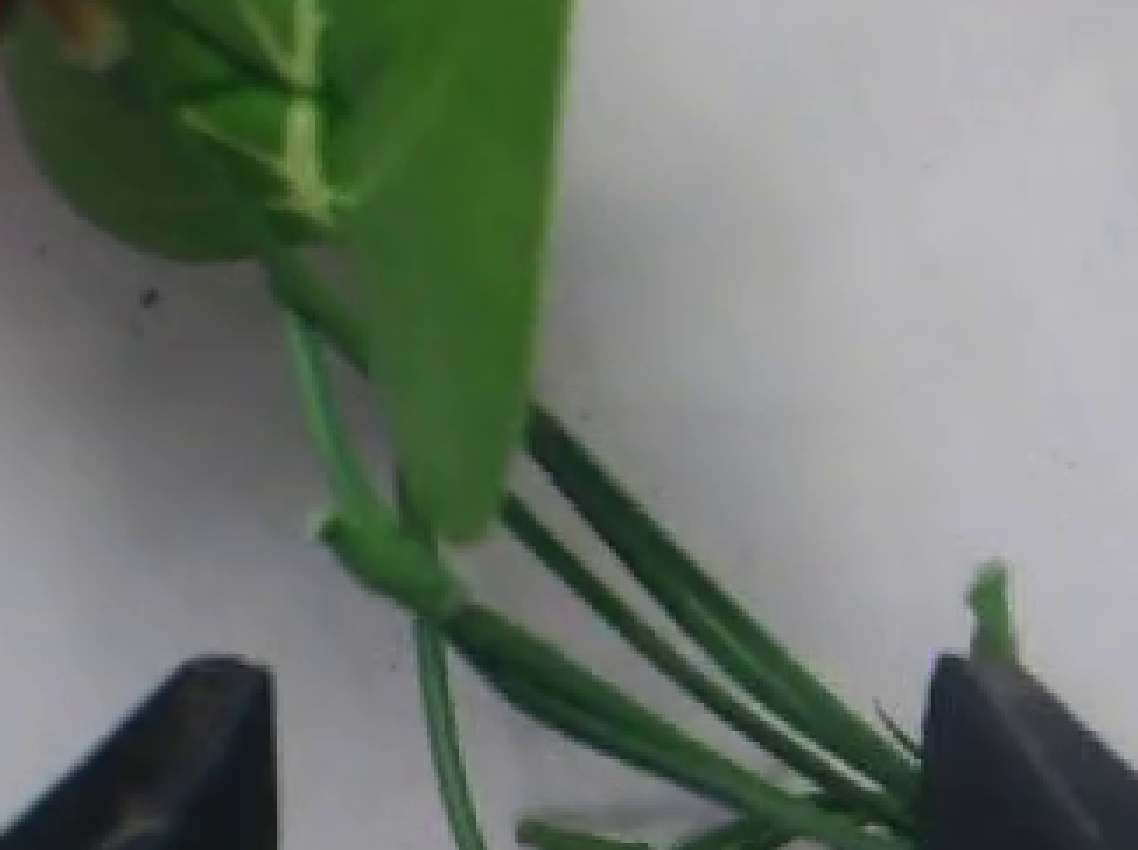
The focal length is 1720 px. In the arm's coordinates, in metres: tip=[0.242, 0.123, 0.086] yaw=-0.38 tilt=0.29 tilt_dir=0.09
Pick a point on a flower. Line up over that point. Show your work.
Flower: pixel (341, 82)
Going straight down, the gripper lands at: (393, 413)
Offset right in the picture ≈ -0.017 m
Offset up in the picture ≈ 0.048 m
Picture right, in the arm's axes = (cos(yaw), sin(yaw)) = (cos(-0.38), sin(-0.38)) = (0.929, -0.371)
Picture up, in the arm's axes = (-sin(yaw), cos(yaw)) = (0.371, 0.929)
Move = offset right · picture right + offset up · picture up = -0.017 · (0.929, -0.371) + 0.048 · (0.371, 0.929) = (0.002, 0.051) m
New position = tip + move = (0.242, 0.123) + (0.002, 0.051) = (0.244, 0.174) m
Distance to move = √(0.002² + 0.051²) = 0.051 m
Lined up before the move (within 0.02 m)? 0.051 ≥ 0.02, so no
